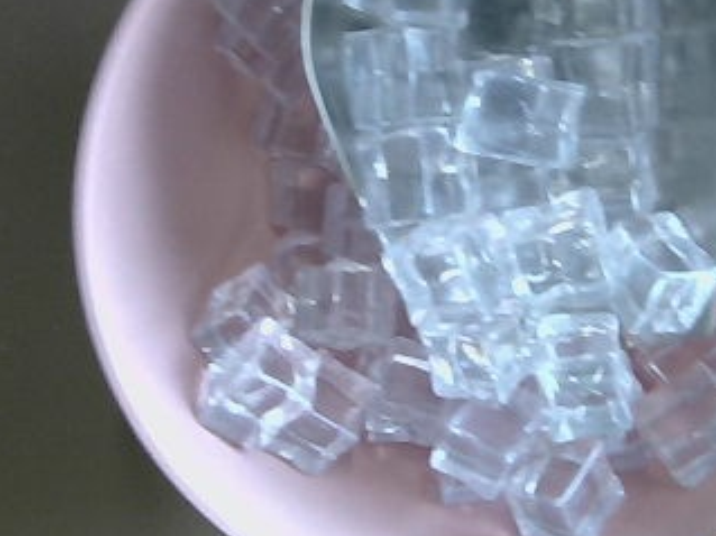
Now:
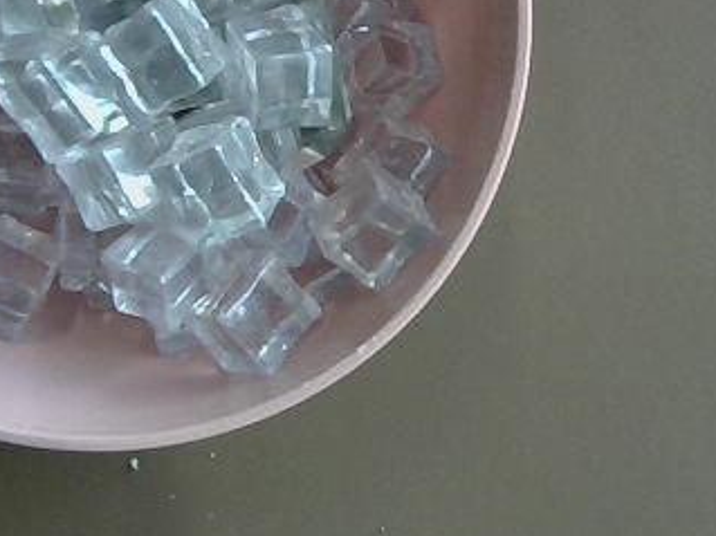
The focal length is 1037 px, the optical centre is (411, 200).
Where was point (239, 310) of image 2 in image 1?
[570, 499]
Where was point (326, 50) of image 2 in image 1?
[706, 269]
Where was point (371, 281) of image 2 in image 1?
[680, 475]
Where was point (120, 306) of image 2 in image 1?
[435, 463]
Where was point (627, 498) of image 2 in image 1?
out of view
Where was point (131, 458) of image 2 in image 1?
out of view
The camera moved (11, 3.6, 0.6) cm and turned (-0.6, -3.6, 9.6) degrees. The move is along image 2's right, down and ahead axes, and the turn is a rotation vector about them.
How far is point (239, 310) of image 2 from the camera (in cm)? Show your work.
Same point in image 1: (570, 499)
Lens distortion: small
With the camera's turn undone = (570, 499) rotated by (0.6, 3.6, -9.6) degrees = (684, 455)
Parallax in x = 684 − 239 = 445 px
Pixels from centre = 684 − 411 = 273 px
Depth = (focal length × move right − pixels from centre × move ahead) ÷ parallax = (1037 × 11 − 273 × 0.6) ÷ 445 = (11407 − 163.8) ÷ 445 = 11243.2 ÷ 445 = 25.3 cm
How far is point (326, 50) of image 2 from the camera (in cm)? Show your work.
Same point in image 1: (706, 269)
Lens distortion: small
With the camera's turn undone = (706, 269) rotated by (0.6, 3.6, -9.6) degrees = (784, 203)
Parallax in x = 784 − 326 = 458 px
Pixels from centre = 784 − 411 = 373 px
Depth = (focal length × move right − pixels from centre × move ahead) ÷ parallax = (1037 × 11 − 373 × 0.6) ÷ 458 = (11407 − 223.8) ÷ 458 = 11183.2 ÷ 458 = 24.4 cm
